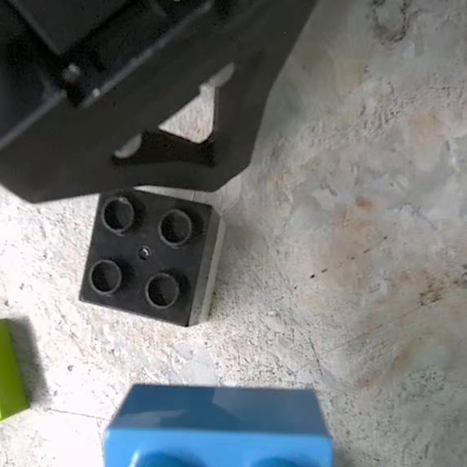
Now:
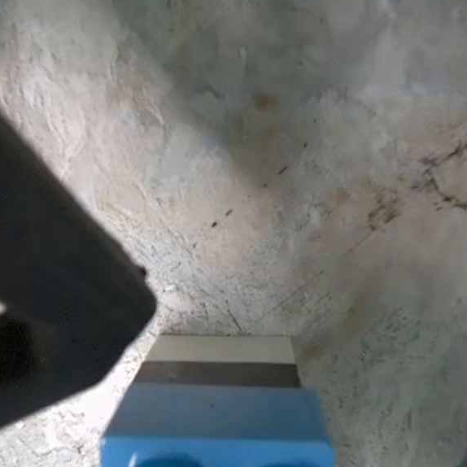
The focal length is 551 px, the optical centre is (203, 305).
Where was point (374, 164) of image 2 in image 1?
[430, 261]
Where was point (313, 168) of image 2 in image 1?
[388, 254]
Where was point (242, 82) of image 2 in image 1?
[351, 188]
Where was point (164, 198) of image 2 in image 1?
[283, 251]
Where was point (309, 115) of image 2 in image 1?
[392, 219]
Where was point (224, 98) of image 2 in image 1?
[337, 195]
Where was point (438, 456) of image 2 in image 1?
out of view
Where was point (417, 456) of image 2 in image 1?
out of view
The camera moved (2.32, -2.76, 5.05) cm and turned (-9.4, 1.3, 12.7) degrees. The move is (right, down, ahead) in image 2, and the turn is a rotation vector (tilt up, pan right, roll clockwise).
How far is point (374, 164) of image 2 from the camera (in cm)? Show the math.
In image 1: (430, 261)
Lens distortion: small, but non-square pixels can throw off triangulation
Depth by eye: about 11.9 cm
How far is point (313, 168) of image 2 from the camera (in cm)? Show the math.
In image 1: (388, 254)
Lens distortion: small, but non-square pixels can throw off triangulation
Depth by eye: about 12.0 cm
